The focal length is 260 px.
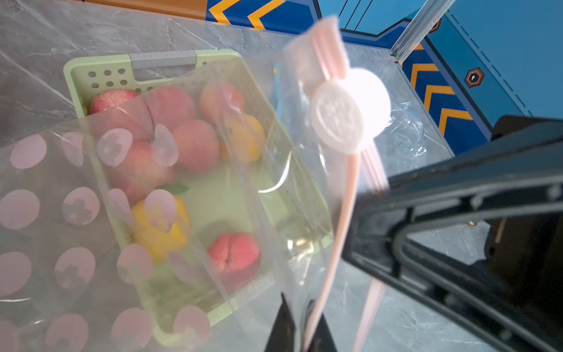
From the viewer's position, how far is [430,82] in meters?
0.740

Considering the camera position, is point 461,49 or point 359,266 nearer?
point 359,266

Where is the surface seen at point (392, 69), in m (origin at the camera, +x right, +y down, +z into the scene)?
(0.317, -0.285, 0.713)

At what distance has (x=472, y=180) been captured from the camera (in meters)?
0.060

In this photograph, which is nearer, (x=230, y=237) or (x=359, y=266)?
(x=359, y=266)

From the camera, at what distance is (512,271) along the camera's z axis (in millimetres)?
78

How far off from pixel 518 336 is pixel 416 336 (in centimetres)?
38.6

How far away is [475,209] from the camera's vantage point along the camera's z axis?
6.0cm

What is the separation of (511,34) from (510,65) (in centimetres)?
6.3

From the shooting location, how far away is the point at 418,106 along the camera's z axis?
2.179ft

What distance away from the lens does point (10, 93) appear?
342mm

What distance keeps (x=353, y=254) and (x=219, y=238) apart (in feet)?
0.860

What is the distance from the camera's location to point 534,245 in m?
0.073

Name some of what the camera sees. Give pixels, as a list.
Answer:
- zip-top bag [56,220]

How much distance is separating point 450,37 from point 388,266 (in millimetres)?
835

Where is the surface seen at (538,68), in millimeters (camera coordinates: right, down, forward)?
(559, -218, 519)

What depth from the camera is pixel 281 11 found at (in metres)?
0.594

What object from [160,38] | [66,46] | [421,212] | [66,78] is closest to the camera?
[421,212]
